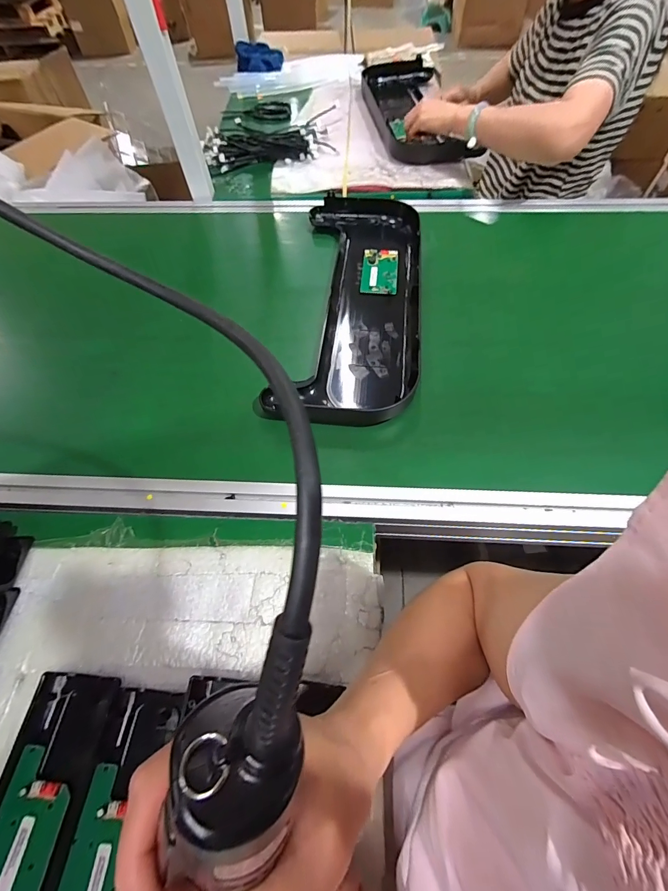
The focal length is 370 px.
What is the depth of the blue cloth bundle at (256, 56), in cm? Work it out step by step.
Opposite edges: (236, 56), (283, 56)
Real span ~ 14.5 cm
Span in pixels = 283 - 236 = 47 px
Depth = focal length * real span / span in pixels = 370 * 14.5 / 47 = 114.1 cm
